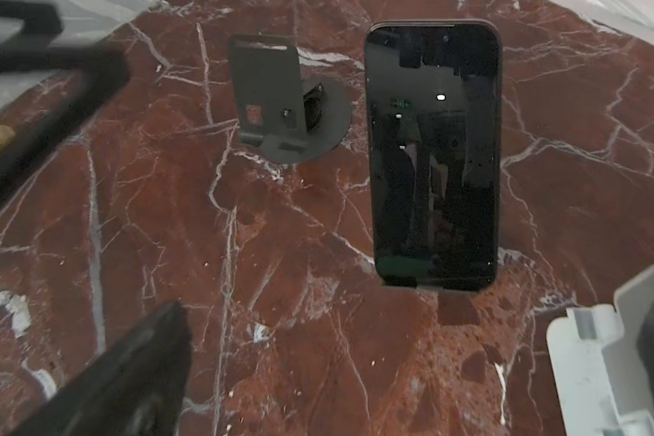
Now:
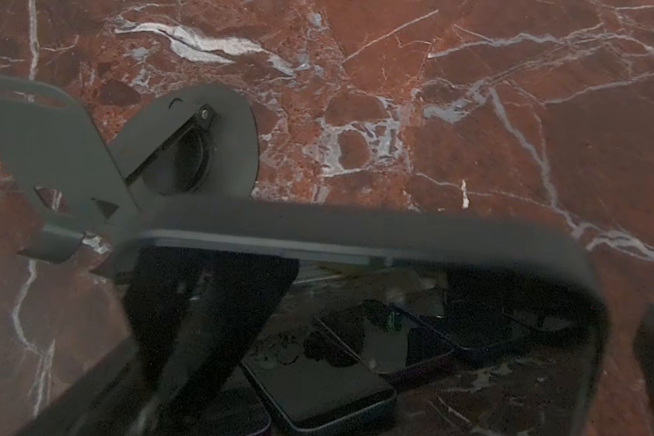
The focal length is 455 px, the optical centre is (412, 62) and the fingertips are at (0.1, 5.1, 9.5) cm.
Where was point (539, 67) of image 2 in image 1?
[515, 63]
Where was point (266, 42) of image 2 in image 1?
[351, 55]
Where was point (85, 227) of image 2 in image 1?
[269, 132]
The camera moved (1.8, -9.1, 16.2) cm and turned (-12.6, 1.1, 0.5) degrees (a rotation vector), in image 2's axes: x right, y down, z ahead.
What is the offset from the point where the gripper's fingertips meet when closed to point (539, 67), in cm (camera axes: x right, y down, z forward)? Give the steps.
Same point in image 1: (515, 63)
Lens distortion: small
Without the rotation = (515, 63) rotated by (12.6, -1.1, -0.5) degrees = (508, -39)
Parallax in y = -39 - 67 = -106 px
Pixels from centre = -39 - 62 = -101 px
Depth = (focal length * move down - pixels from centre * move ahead) / parallax = (455 * (-9.1) - (-101) * 16.2) / (-106) = (-4140.5 - (-1636.2)) / (-106) = -2504.3 / (-106) = 23.6 cm
Right of the camera = (x - centre x) * depth / focal length = (539 - 412) * 23.6 / 455 = 6.6 cm
Down from the camera = (y - centre y) * depth / focal length = (67 - 62) * 23.6 / 455 = 0.3 cm
Offset = (right, down, depth) - fingertips = (6.6, 0.3, 23.6) - (0.1, 5.1, 9.5) = (6.5, -4.8, 14.1) cm
Between the fingers? no
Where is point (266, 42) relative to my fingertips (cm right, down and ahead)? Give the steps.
Same point in image 1: (351, 55)
Lens distortion: small
Without the rotation = (351, 55) rotated by (12.6, -1.1, -0.5) degrees = (340, -47)
Parallax in y = -47 - 42 = -89 px
Pixels from centre = -47 - 62 = -109 px
Depth = (focal length * move down - pixels from centre * move ahead) / parallax = (455 * (-9.1) - (-109) * 16.2) / (-89) = (-4140.5 - (-1765.8)) / (-89) = -2374.7 / (-89) = 26.7 cm
Right of the camera = (x - centre x) * depth / focal length = (266 - 412) * 26.7 / 455 = -8.6 cm
Down from the camera = (y - centre y) * depth / focal length = (42 - 62) * 26.7 / 455 = -1.2 cm
Offset = (right, down, depth) - fingertips = (-8.6, -1.2, 26.7) - (0.1, 5.1, 9.5) = (-8.7, -6.3, 17.2) cm
Between the fingers? no
